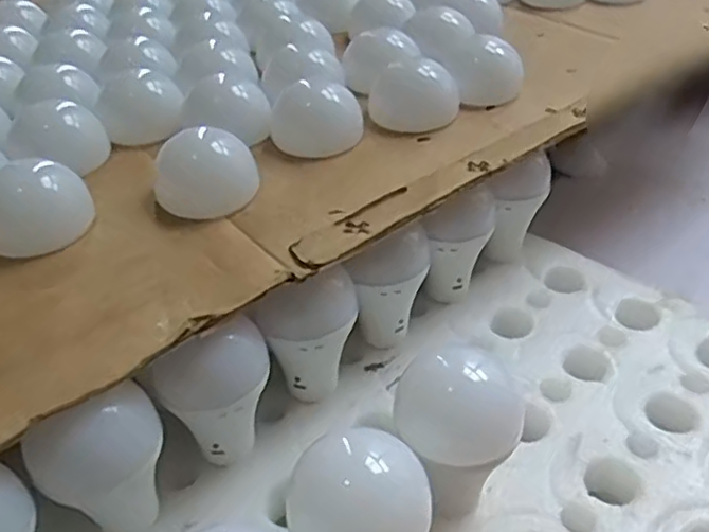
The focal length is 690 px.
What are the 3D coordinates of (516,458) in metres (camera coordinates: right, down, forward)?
(0.098, 0.116, 0.415)

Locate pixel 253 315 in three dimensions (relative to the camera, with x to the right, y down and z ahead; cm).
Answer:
(-6.1, 3.0, 41.4)

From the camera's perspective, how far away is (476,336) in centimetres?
50.3

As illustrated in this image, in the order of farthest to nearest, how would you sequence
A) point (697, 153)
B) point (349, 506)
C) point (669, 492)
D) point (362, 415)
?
point (697, 153) > point (362, 415) > point (669, 492) > point (349, 506)

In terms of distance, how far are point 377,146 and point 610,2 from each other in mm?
387

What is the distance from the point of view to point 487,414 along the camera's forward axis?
1.119 feet

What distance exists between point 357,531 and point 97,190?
0.937 feet

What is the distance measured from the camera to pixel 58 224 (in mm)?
410

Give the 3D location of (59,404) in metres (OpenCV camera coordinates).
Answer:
(-0.138, 0.065, 0.324)

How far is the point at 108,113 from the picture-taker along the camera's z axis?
50.2 cm

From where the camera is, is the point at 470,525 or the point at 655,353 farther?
the point at 655,353

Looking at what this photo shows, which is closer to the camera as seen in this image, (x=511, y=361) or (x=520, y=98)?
(x=511, y=361)

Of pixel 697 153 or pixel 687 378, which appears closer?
pixel 687 378

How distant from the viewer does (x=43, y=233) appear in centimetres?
40.4

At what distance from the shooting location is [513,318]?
1.702ft

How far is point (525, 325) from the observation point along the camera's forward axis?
0.511 m

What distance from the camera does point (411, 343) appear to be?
49.9 cm

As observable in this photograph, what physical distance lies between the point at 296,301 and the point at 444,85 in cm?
20.6

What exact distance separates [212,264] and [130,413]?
0.309 ft

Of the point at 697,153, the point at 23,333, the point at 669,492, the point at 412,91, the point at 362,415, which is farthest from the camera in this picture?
the point at 697,153

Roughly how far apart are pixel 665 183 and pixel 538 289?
34.1cm

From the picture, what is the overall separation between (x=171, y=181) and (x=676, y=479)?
35.1 cm

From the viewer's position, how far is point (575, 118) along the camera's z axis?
52.1cm
